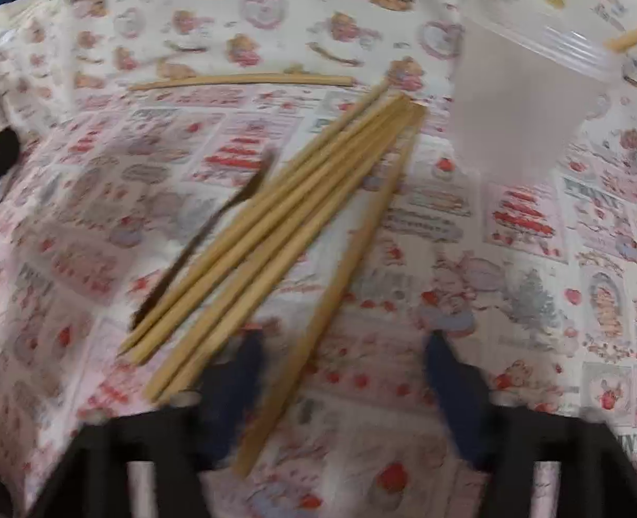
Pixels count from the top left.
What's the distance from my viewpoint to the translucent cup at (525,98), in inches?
From the viewpoint of this photo, the translucent cup at (525,98) is 4.5in away.
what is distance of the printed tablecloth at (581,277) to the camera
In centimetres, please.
The printed tablecloth at (581,277) sits 13.0cm from the camera.
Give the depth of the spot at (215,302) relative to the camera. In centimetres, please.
The estimated depth of the spot at (215,302) from the camera is 13.7cm.
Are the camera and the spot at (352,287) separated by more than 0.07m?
Yes
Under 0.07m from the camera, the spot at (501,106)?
No
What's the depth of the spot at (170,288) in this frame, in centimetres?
The spot at (170,288) sits 14.3cm from the camera.
